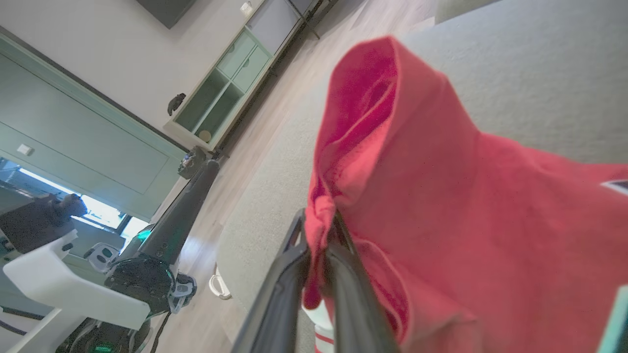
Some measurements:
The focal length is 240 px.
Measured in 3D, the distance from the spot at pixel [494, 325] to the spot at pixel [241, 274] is 1.0 feet.
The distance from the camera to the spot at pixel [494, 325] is 0.4 feet.
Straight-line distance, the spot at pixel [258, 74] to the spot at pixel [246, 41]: 0.9 feet.
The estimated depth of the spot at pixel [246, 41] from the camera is 6.6 feet.
